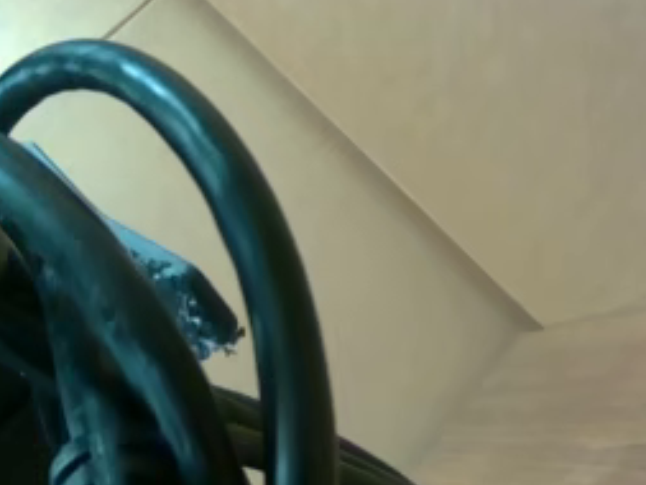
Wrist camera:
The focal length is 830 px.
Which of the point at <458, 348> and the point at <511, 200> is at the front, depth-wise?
Weighing the point at <458, 348> against the point at <511, 200> for camera distance, the nearer is the point at <511, 200>.
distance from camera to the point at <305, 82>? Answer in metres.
Measured from the camera, the point at <305, 82> is 1.010 metres away.
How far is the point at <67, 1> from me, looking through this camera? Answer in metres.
Along the camera's viewing axis, the point at <67, 1> is 1.062 metres out.
